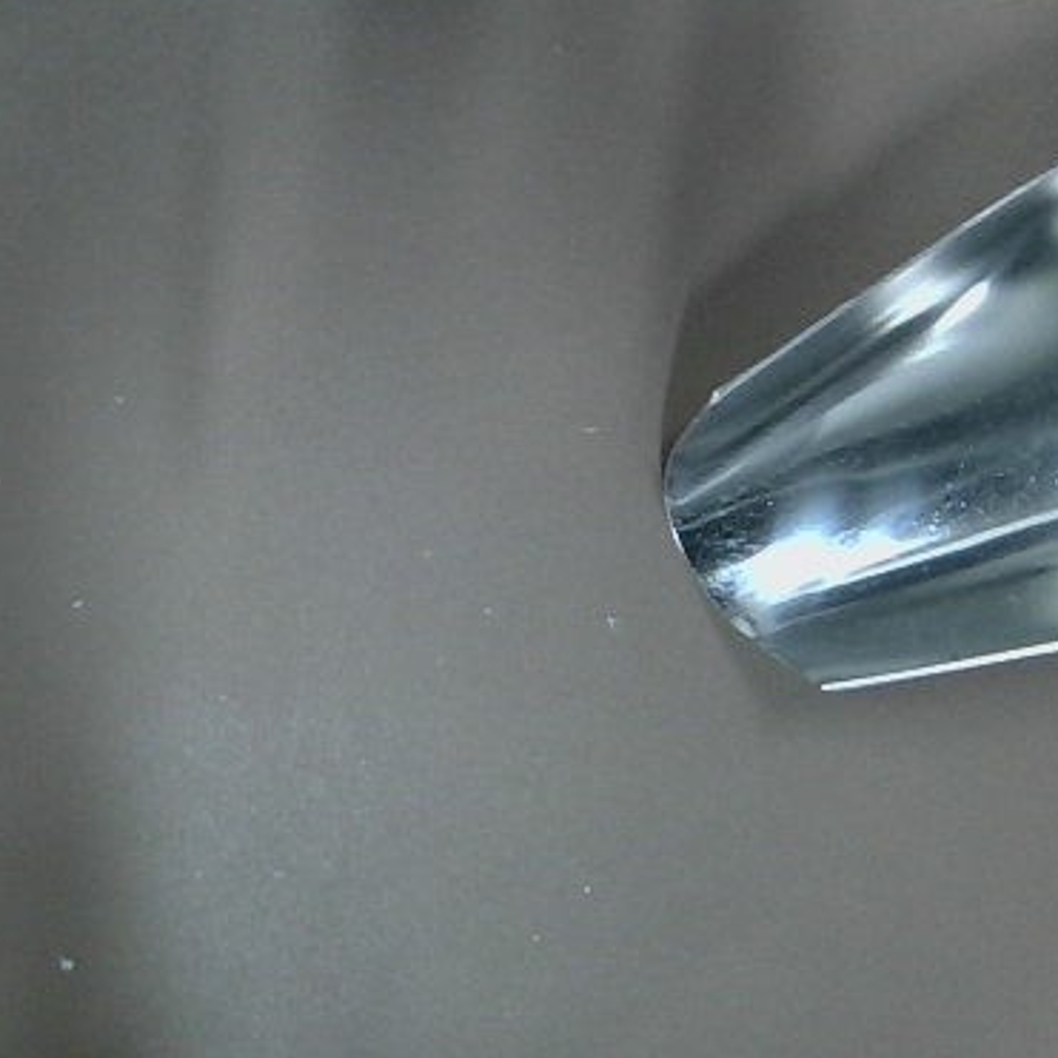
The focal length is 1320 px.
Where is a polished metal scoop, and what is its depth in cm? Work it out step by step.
Position in the image: (1016, 426)
Edges: (966, 223), (1048, 651)
Apparent size = √((1048 - 966)² + (651 - 223)²) = 436 px
True size ≈ 9.3 cm
Distance from the camera = focal length × true size / apparent size = 1320 × 9.3 / 436 = 28.2 cm
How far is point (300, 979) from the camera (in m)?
0.304
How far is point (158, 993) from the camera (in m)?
0.302
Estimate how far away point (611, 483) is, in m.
0.286
